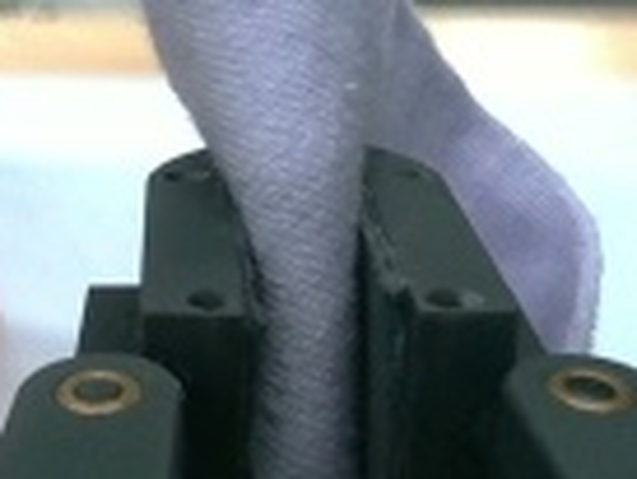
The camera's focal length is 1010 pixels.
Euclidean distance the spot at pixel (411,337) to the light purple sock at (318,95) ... 0.9 inches
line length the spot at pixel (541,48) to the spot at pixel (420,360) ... 12.9 inches
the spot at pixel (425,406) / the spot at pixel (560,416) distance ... 0.5 inches
